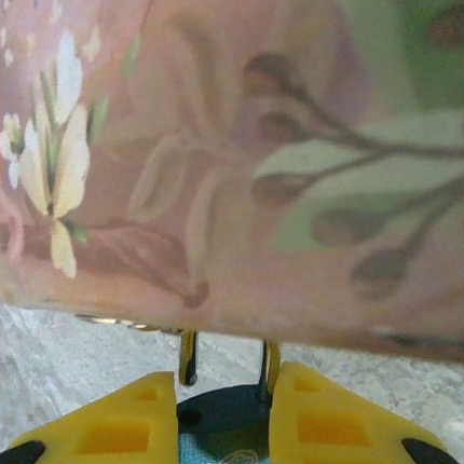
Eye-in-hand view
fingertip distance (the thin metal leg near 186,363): 1.2cm
